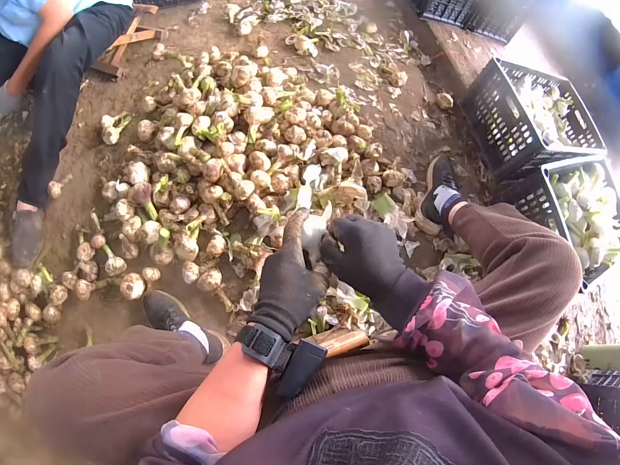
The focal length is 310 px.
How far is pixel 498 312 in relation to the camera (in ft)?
1.26

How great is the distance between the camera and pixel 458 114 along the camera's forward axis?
2.987 feet

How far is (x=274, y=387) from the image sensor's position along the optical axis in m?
0.31

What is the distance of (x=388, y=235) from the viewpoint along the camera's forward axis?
37.5 cm

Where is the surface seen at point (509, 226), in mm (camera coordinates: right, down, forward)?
(377, -19, 500)

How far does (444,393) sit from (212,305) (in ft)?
1.91

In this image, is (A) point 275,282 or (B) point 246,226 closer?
(A) point 275,282

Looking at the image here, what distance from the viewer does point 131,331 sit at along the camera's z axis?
52.0cm

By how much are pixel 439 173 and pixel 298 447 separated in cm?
74.8

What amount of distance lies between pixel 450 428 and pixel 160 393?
0.31 metres

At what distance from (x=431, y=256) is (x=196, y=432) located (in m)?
0.68

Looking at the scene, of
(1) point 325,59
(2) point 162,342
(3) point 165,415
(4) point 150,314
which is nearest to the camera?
(3) point 165,415

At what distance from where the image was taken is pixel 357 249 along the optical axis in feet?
1.17

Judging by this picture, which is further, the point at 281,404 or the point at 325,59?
the point at 325,59

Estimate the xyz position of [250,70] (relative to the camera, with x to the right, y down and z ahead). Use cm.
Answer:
(-16.5, -47.0, 79.9)

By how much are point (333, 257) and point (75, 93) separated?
77.1 cm

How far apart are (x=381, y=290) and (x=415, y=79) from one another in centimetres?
90.4

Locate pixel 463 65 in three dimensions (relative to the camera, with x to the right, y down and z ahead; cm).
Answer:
(55.7, -61.2, 90.8)

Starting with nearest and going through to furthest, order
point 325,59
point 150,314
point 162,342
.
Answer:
point 162,342 → point 150,314 → point 325,59

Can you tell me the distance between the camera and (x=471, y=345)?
12.12 inches

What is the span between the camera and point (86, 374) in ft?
0.88

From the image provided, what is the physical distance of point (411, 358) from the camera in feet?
1.15

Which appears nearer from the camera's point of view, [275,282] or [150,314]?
[275,282]
